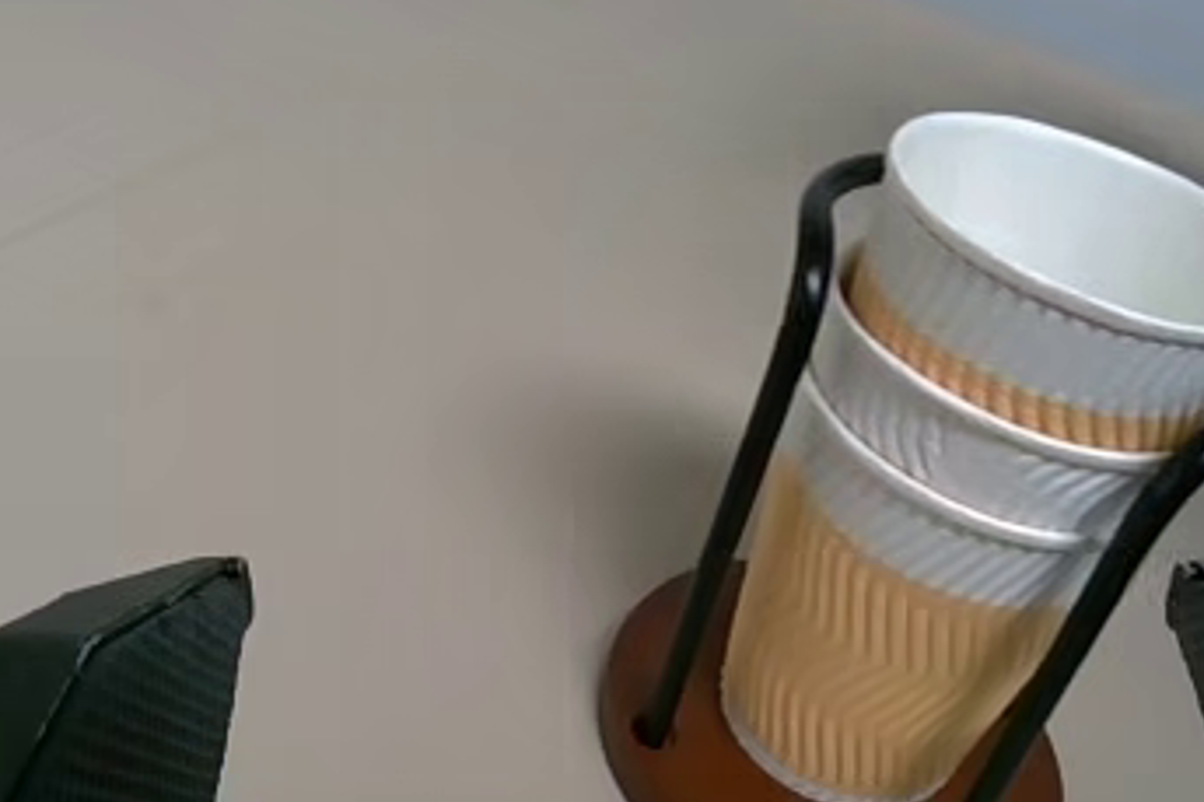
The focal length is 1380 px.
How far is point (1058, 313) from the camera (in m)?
0.21
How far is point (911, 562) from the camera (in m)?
0.24
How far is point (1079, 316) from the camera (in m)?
0.21
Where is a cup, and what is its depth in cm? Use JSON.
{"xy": [894, 614], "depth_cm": 25.1}
